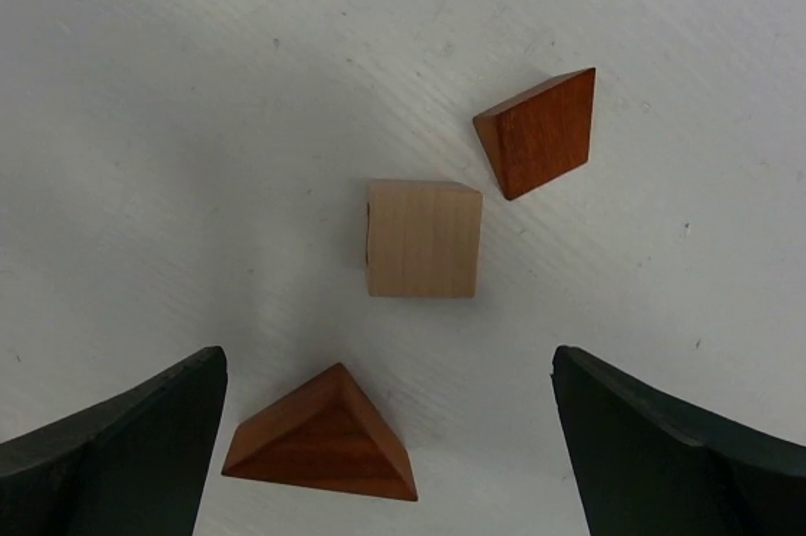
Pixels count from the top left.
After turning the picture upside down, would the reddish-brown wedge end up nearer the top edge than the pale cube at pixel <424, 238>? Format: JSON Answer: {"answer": "yes"}
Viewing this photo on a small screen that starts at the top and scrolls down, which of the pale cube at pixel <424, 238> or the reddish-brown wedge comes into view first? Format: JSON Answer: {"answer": "the pale cube"}
